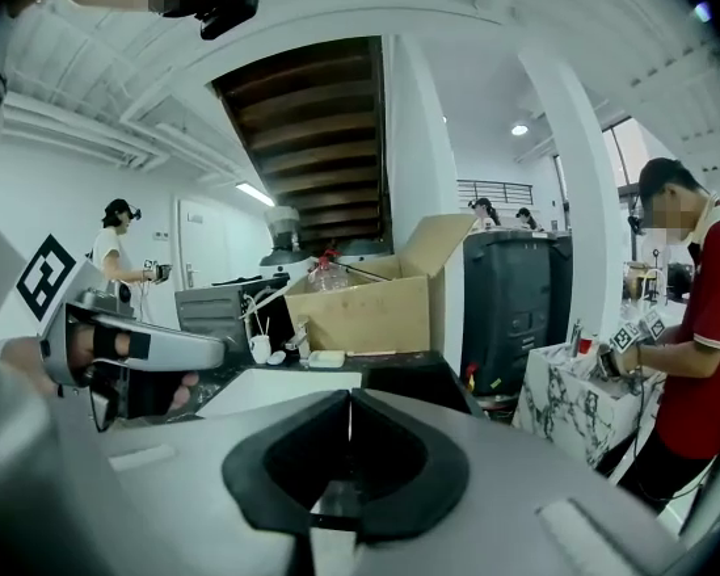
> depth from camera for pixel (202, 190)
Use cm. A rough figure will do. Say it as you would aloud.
two hundred twenty-eight centimetres
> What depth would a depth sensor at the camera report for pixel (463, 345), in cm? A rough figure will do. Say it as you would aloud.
one hundred nine centimetres
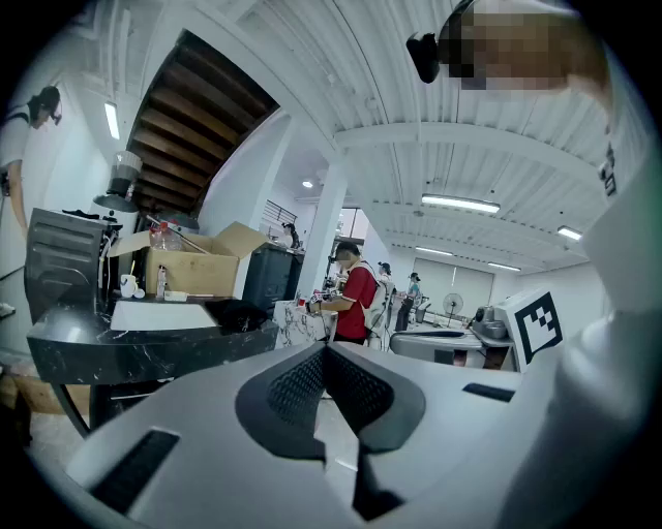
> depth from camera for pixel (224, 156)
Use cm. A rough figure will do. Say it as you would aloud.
one hundred fifty-three centimetres
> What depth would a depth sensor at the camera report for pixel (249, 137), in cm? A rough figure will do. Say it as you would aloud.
one hundred sixty-four centimetres
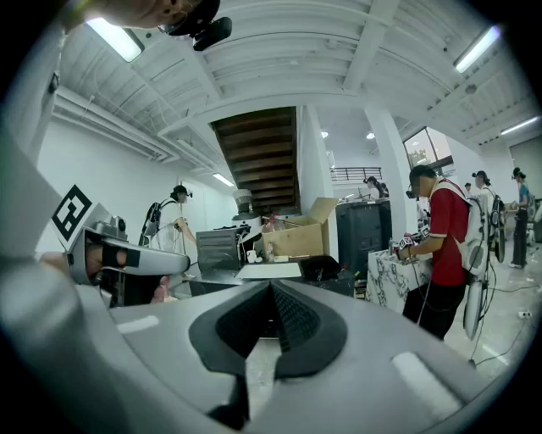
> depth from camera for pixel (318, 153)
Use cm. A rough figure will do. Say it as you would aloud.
one hundred thirty-four centimetres
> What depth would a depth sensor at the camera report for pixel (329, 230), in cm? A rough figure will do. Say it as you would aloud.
one hundred twenty-eight centimetres
